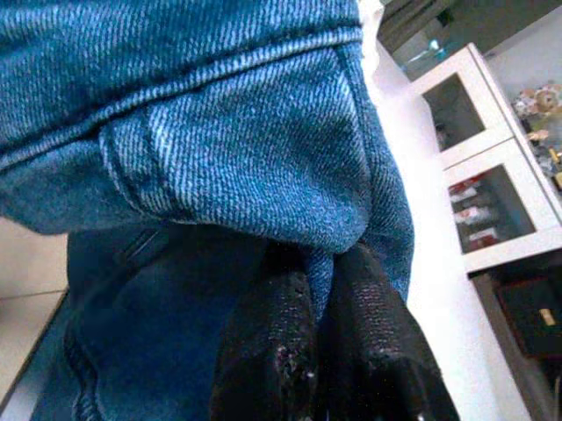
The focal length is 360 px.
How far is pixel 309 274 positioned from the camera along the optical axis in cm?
7.3

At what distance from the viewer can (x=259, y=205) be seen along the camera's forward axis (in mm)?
62

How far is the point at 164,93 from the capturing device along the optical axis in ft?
0.198

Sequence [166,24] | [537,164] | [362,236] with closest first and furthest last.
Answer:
1. [166,24]
2. [362,236]
3. [537,164]

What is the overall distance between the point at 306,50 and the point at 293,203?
0.088ft

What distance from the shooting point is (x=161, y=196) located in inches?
2.36

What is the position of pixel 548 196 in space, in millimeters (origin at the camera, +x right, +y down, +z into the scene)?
(779, -25, 1034)

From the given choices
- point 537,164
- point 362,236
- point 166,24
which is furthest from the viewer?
point 537,164

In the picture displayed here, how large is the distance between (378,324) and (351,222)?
0.021 metres

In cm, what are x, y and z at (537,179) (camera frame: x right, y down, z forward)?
(75.8, -7.7, 104.6)

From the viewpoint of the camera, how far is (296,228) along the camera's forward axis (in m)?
0.065

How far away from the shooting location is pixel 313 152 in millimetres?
65

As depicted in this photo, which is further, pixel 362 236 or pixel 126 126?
pixel 362 236

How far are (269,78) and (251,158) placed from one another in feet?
0.045

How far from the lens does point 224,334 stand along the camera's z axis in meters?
0.065

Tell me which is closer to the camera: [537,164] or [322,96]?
[322,96]

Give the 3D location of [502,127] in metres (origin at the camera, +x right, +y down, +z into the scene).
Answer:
(0.683, -0.240, 1.092)

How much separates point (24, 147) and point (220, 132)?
0.119ft

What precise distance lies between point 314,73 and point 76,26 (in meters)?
0.041

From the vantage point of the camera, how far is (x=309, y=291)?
6.9 centimetres

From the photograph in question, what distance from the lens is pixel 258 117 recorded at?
0.062 meters

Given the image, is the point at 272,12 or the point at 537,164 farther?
the point at 537,164

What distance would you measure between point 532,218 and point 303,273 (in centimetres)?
123.1
